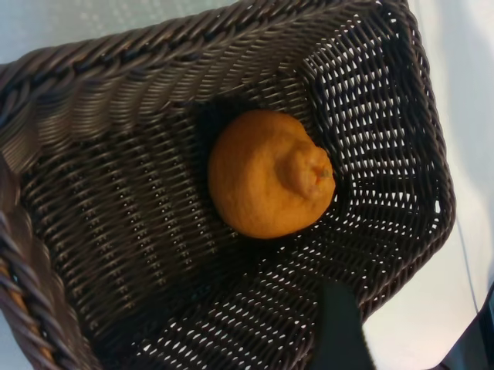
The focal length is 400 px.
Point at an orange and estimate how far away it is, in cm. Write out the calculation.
Location: (270, 173)
Opposite edges: (225, 129), (308, 225)
Apparent size = √((308 - 225)² + (225 - 129)²) = 127 px
Real size ≈ 6.3 cm
Depth = focal length × real size / apparent size = 400 × 6.3 / 127 = 19.8 cm
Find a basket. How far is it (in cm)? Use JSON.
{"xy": [155, 45], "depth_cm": 13.1}
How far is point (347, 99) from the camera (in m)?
0.224
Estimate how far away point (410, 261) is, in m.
0.200
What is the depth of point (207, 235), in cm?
20.2
